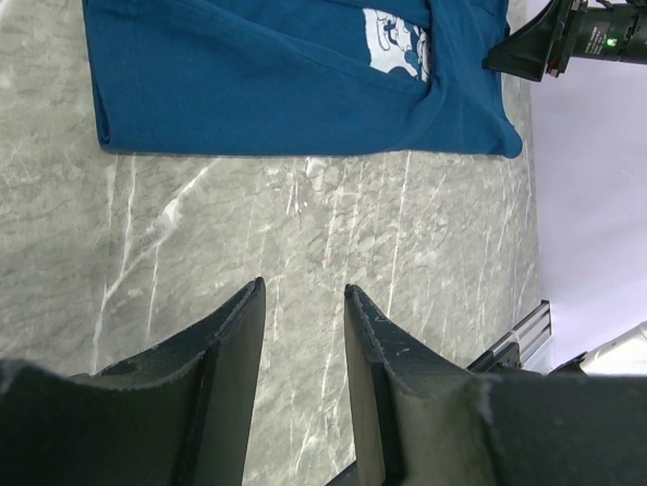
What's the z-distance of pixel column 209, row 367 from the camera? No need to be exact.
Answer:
80 millimeters
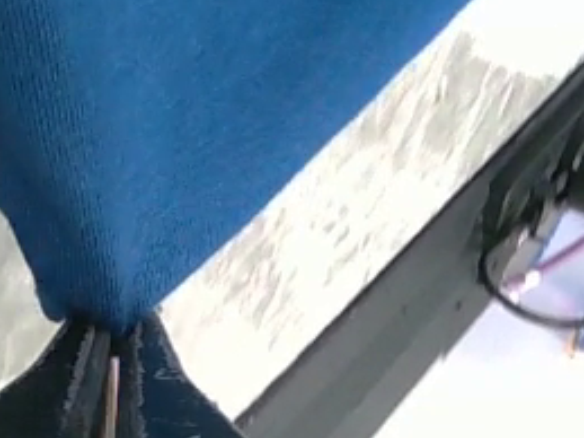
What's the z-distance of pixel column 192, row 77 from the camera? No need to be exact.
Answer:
152 millimeters
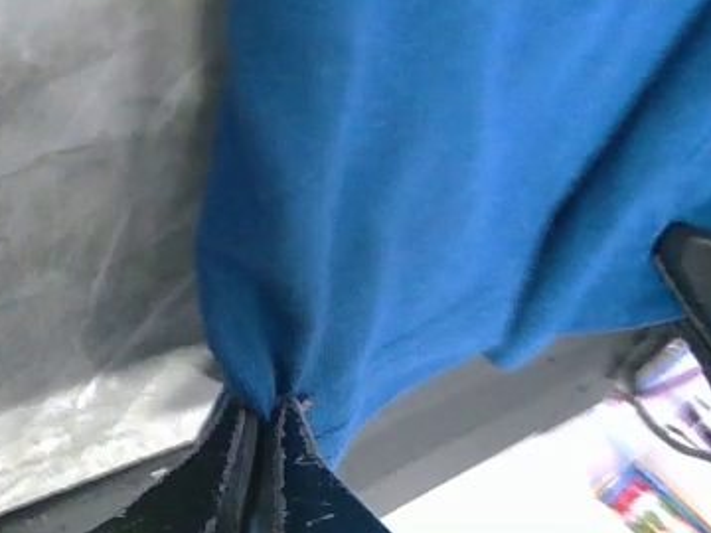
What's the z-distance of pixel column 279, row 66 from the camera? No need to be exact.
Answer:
112 millimeters
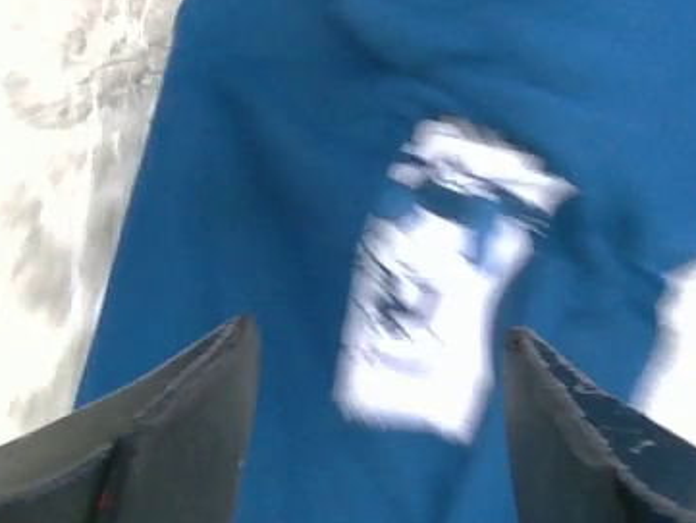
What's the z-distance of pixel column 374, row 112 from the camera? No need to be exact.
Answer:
258 millimeters
